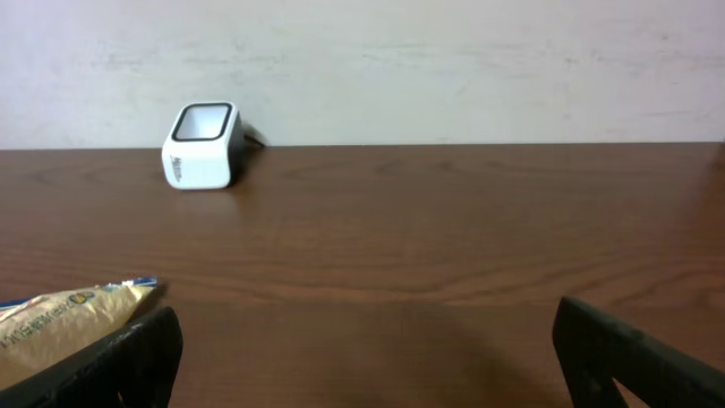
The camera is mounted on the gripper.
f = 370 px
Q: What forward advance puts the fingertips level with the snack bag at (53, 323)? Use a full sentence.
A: The forward distance from the fingertips along the gripper's axis to the snack bag is 12.2 cm.
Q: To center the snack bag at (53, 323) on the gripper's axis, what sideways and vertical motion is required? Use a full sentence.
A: The sideways and vertical offset from the gripper's axis to the snack bag at (53, 323) is 21.3 cm to the left and 11.0 cm down.
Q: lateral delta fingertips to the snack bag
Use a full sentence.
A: Measured left/right from the fingertips, the snack bag sits 21.3 cm to the left.
